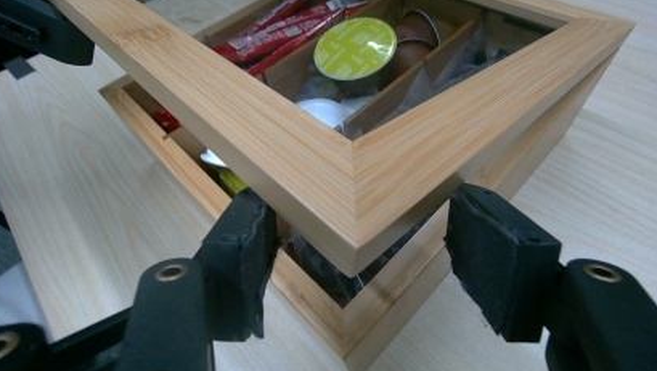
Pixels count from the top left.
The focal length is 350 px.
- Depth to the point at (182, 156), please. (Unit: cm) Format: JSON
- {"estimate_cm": 18.4}
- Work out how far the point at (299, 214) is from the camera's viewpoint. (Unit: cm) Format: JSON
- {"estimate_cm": 7.6}
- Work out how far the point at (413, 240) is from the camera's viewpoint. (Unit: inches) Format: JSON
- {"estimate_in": 5.3}
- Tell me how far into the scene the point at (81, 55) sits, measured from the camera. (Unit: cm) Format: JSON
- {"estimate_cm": 17.7}
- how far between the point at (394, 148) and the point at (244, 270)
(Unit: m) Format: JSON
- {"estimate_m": 0.045}
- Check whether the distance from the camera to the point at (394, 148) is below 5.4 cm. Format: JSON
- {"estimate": false}
